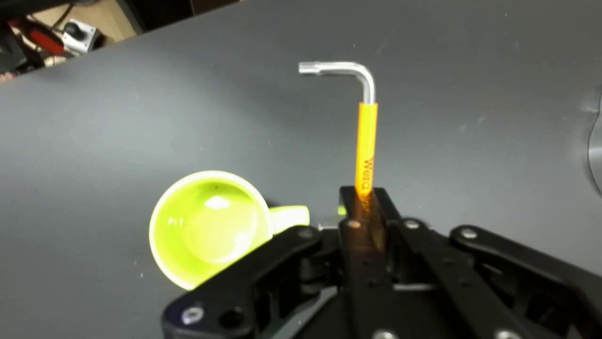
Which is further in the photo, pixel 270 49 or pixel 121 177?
pixel 270 49

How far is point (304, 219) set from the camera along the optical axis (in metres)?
0.318

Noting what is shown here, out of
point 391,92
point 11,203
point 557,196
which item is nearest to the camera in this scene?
point 11,203

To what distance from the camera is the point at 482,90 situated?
1.356 feet

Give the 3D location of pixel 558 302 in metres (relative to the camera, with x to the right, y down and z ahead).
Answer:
(0.071, 0.037, 0.096)

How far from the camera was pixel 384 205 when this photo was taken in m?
0.147

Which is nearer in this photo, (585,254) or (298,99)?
(298,99)

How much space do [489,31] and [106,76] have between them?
435mm

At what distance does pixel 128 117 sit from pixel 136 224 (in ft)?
0.344

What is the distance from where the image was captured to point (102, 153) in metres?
0.331

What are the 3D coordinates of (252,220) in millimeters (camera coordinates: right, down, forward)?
(-49, 48, 333)

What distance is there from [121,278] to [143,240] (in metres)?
0.039

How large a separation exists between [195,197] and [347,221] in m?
0.215

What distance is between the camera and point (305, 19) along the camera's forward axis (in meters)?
0.380

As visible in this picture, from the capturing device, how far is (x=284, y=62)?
372 millimetres

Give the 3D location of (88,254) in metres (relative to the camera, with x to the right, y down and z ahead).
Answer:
(-0.200, 0.078, 0.321)

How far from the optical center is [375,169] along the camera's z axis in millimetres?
380

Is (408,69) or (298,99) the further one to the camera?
(408,69)

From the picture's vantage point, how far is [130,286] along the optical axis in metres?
0.325

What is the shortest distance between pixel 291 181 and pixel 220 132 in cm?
8.9

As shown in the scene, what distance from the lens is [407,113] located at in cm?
39.3

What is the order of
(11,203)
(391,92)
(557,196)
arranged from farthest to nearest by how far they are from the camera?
(557,196) > (391,92) > (11,203)

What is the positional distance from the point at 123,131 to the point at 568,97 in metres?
0.521
